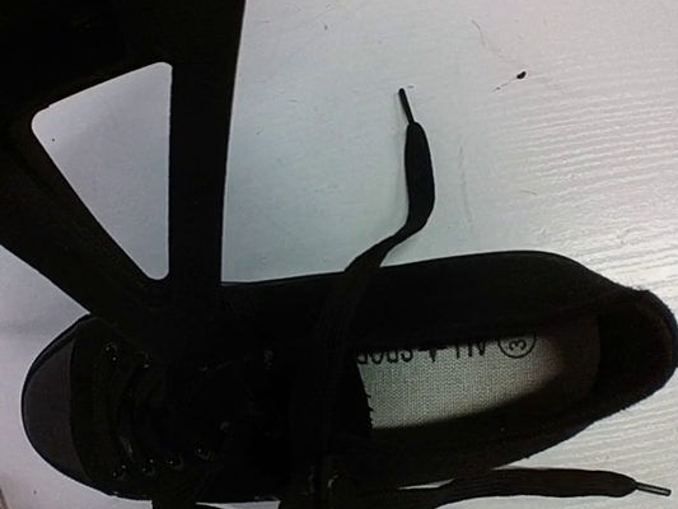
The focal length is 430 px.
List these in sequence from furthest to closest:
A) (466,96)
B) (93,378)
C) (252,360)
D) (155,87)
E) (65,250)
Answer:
(155,87), (466,96), (93,378), (252,360), (65,250)

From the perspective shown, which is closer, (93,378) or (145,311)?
(145,311)

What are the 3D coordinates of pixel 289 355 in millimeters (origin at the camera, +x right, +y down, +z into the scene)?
(-15, 31, 128)

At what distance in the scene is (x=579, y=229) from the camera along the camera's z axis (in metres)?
0.147

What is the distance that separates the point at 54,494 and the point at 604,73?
0.370 metres

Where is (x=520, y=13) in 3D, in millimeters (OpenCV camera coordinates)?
(85, -111, 167)

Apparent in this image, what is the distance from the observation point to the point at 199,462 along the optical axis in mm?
124

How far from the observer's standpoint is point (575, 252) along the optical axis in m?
0.146

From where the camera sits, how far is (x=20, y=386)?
21.9 centimetres

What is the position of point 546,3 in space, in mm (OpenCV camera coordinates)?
(99, -118, 165)

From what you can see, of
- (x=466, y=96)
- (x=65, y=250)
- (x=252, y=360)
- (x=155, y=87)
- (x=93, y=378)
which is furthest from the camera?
(x=155, y=87)

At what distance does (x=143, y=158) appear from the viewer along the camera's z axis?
21.5cm

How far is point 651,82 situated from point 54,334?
0.336 metres

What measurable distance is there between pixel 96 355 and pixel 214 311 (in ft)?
0.331

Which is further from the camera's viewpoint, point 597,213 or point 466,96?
point 466,96

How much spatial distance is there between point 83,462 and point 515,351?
168 mm

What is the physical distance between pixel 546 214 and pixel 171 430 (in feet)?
0.505

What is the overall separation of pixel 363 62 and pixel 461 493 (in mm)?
185

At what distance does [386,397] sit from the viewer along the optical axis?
5.50 inches

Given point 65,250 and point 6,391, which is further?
point 6,391

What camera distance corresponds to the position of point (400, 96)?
6.99 inches

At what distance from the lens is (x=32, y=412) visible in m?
0.152

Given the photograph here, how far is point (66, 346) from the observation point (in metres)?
0.159
